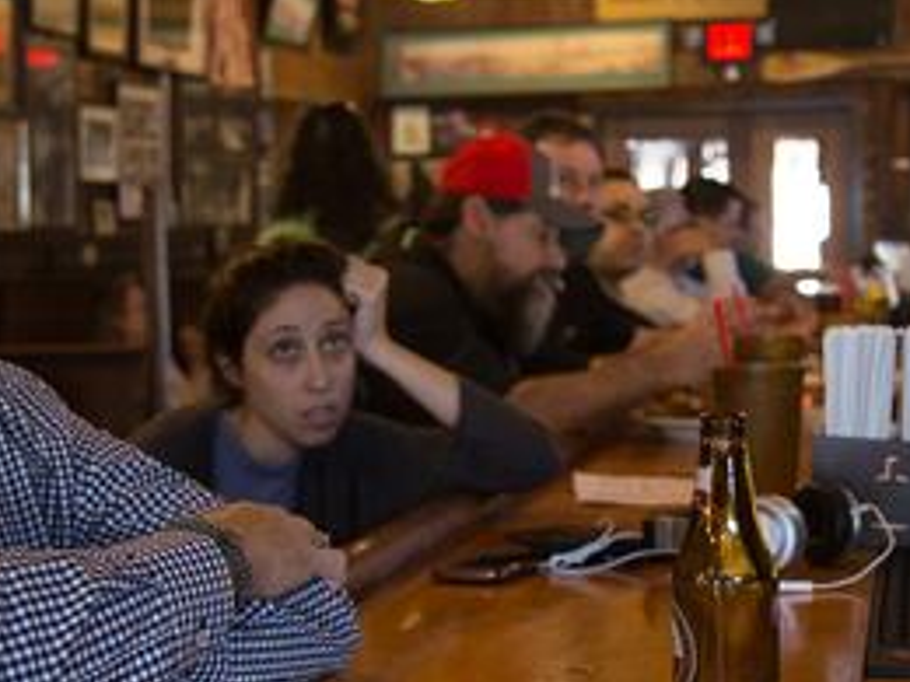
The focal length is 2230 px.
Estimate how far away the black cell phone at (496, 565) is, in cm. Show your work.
Edge pixels: (438, 576), (541, 560)
True size across the line of sight: about 12.4 cm
Size in the image = sqrt((541 - 438)^2 + (576 - 560)^2) = 104 px
Depth = focal length * true size / size in the image = 2230 * 12.4 / 104 = 265.9 cm
